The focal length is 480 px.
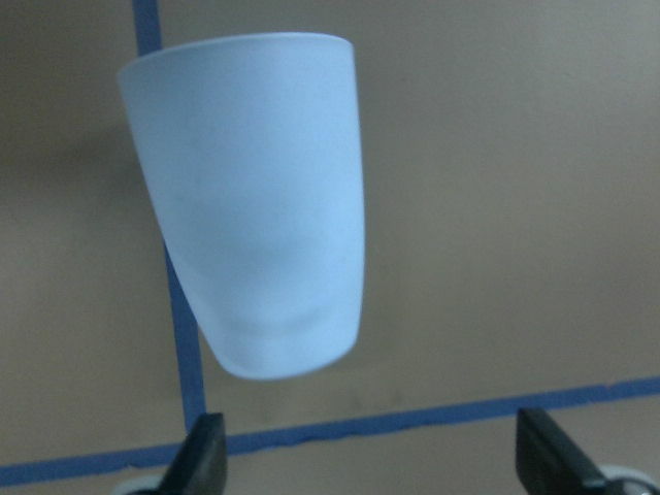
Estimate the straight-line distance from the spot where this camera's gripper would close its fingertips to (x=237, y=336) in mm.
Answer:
54

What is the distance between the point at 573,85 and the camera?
0.227 meters

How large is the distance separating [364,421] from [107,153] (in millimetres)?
168

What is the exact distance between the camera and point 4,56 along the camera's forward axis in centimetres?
19.6

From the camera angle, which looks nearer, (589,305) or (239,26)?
(239,26)

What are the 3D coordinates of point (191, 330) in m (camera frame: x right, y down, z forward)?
(-0.063, 0.037, 0.215)

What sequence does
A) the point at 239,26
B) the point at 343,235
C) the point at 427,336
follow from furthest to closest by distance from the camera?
the point at 427,336 → the point at 239,26 → the point at 343,235

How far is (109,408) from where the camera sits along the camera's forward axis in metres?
0.214

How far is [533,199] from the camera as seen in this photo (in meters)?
0.230

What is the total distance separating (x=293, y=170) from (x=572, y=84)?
15.7 centimetres

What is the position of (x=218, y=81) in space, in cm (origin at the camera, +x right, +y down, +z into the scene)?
(-3.4, -5.0, 14.4)

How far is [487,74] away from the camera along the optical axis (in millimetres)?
222

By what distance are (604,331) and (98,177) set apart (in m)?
0.250

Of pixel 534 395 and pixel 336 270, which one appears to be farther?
pixel 534 395

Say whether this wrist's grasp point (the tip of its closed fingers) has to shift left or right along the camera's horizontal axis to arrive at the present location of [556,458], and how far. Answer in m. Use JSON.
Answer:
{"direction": "right", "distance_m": 0.044}

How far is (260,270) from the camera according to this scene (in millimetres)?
161

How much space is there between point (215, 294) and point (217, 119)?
6.0 centimetres

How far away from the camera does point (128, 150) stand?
0.205 meters

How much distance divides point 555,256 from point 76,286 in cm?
22.2

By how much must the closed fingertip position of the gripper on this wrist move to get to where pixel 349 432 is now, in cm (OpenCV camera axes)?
(-0.4, 3.0, 6.8)

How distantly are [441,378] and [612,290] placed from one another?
97mm

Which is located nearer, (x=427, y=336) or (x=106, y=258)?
(x=106, y=258)

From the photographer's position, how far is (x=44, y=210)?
20.4 centimetres

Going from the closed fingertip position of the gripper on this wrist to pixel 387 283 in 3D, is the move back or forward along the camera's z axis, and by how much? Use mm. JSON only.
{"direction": "forward", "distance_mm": 64}

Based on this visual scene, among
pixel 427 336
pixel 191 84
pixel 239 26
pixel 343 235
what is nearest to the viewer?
pixel 191 84

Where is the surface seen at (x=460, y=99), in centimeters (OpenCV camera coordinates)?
(6.0, -6.9, 22.1)

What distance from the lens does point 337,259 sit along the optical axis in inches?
6.58
